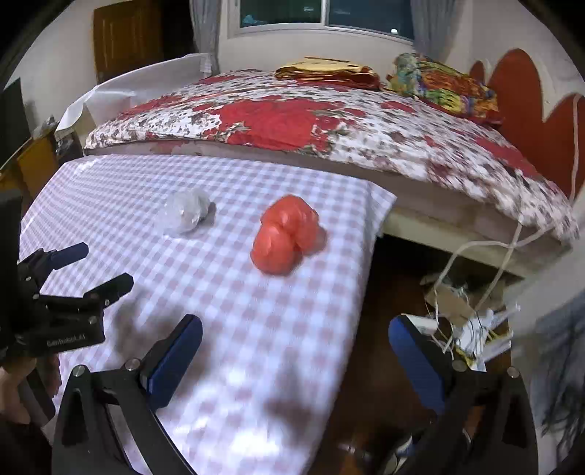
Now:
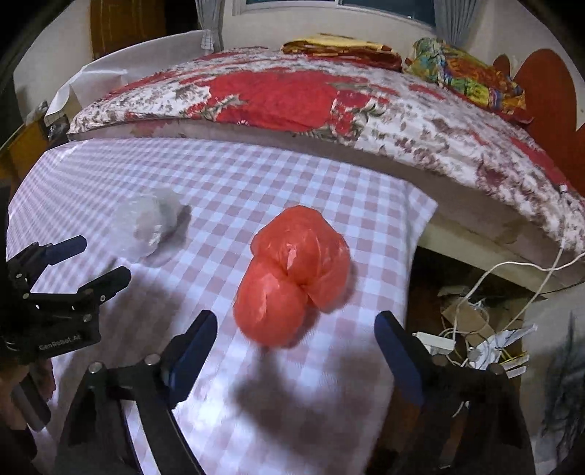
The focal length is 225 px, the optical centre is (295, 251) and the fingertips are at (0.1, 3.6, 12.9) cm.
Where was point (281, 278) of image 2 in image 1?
[279, 230]
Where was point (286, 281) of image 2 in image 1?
[282, 232]
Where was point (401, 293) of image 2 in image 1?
[358, 248]
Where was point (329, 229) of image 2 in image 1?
[308, 206]
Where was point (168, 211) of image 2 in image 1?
[202, 203]
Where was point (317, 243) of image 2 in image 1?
[299, 212]
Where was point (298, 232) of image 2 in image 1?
[288, 207]
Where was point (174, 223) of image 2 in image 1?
[206, 212]
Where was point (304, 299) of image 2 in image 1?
[293, 243]
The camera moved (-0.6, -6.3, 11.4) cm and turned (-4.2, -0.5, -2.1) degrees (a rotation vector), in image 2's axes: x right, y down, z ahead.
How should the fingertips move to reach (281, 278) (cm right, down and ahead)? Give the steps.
Same point in image 1: (279, 230)
Lens distortion: small
With the camera's turn undone = (279, 230) rotated by (4.2, 0.5, 2.1) degrees = (282, 213)
Disparity in y = 213 - 278 = -65 px
Pixels from centre = 213 - 251 = -38 px
Depth = (focal length × move down - pixels from centre × move ahead) / disparity = (225 × (-6.3) - (-38) × 11.4) / (-65) = (-1417.5 - (-433.2)) / (-65) = -984.3 / (-65) = 15.1 cm
Right of the camera = (x - centre x) × depth / focal length = (281 - 295) × 15.1 / 225 = -0.9 cm
Down from the camera = (y - centre y) × depth / focal length = (278 - 251) × 15.1 / 225 = 1.8 cm
From the fingertips = (right, down, depth) - fingertips = (-0.9, 1.8, 15.1) - (0.1, 3.6, 12.9) = (-1.0, -1.8, 2.2) cm
Would the fingertips close on that exact spot? no
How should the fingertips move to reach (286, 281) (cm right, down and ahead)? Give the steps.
Same point in image 1: (282, 232)
Lens distortion: small
With the camera's turn undone = (282, 232) rotated by (4.2, 0.5, 2.1) degrees = (285, 215)
Disparity in y = 215 - 281 = -66 px
Pixels from centre = 215 - 251 = -36 px
Depth = (focal length × move down - pixels from centre × move ahead) / disparity = (225 × (-6.3) - (-36) × 11.4) / (-66) = (-1417.5 - (-410.4)) / (-66) = -1007.1 / (-66) = 15.3 cm
Right of the camera = (x - centre x) × depth / focal length = (286 - 295) × 15.3 / 225 = -0.6 cm
Down from the camera = (y - centre y) × depth / focal length = (281 - 251) × 15.3 / 225 = 2.0 cm
From the fingertips = (right, down, depth) - fingertips = (-0.6, 2.0, 15.3) - (0.1, 3.6, 12.9) = (-0.7, -1.6, 2.4) cm
Would the fingertips close on that exact spot? no
